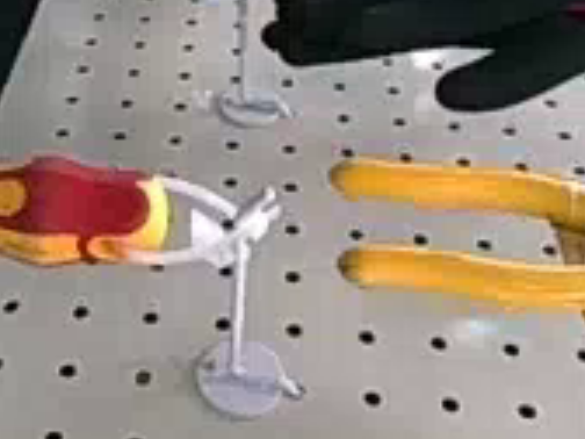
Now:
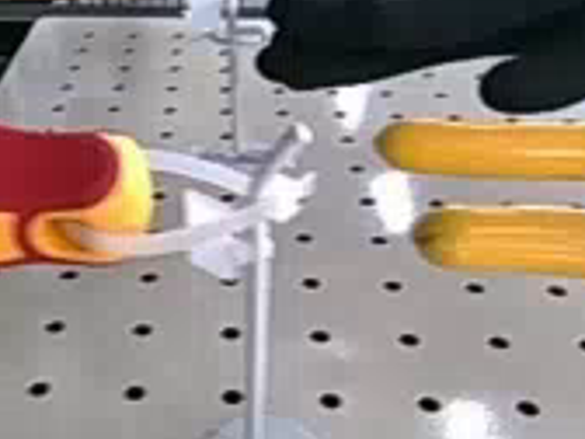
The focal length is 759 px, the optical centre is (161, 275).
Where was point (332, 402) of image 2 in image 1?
[295, 331]
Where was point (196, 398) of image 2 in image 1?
[196, 324]
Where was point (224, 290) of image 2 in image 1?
hidden
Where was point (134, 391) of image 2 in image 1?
[150, 317]
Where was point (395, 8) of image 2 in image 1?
[375, 14]
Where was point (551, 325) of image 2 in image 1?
hidden
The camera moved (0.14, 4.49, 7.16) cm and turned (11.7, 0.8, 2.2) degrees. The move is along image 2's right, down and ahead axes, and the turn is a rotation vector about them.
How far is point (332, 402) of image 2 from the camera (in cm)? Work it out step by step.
In image 1: (295, 331)
Lens distortion: small
With the camera's turn undone = (295, 331) rotated by (-11.7, -0.8, -2.2) degrees = (294, 486)
Parallax in y = 486 − 402 = 84 px
Pixels from centre = 486 − 275 = 211 px
Depth = (focal length × move down − pixels from centre × move ahead) / parallax = (759 × 4.49 − 211 × 7.16) / 84 = (3407.91 − 1510.76) / 84 = 1897.15 / 84 = 22.6 cm
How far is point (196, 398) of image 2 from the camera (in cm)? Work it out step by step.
In image 1: (196, 324)
Lens distortion: small
With the camera's turn undone = (196, 324) rotated by (-11.7, -0.8, -2.2) degrees = (191, 483)
Parallax in y = 483 − 398 = 85 px
Pixels from centre = 483 − 275 = 208 px
Depth = (focal length × move down − pixels from centre × move ahead) / parallax = (759 × 4.49 − 208 × 7.16) / 85 = (3407.91 − 1489.28) / 85 = 1918.63 / 85 = 22.6 cm
